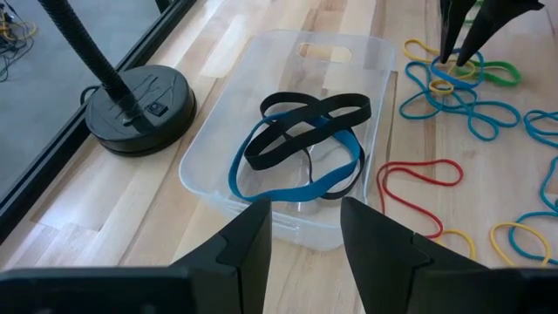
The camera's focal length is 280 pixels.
Q1. What's the approach-axis offset to the black round-based stand at 136,123 from the fingertips?
A: 147mm B: 102mm C: 211mm D: 304mm
A1. C

Q2. In the photo, does the black round-based stand at 136,123 appear to the left of the hand?
A: No B: Yes
A2. B

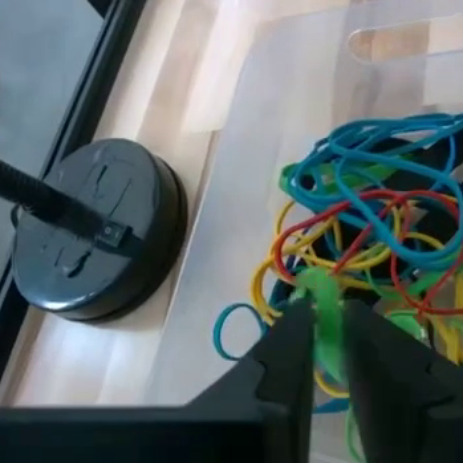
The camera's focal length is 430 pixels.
Q3. What's the approach-axis offset to the black round-based stand at 86,277 from the fingertips?
A: 224mm B: 579mm C: 140mm D: 360mm
A3. C

Q4. In the photo, does the black round-based stand at 86,277 appear to the left of the hand?
A: No B: Yes
A4. B

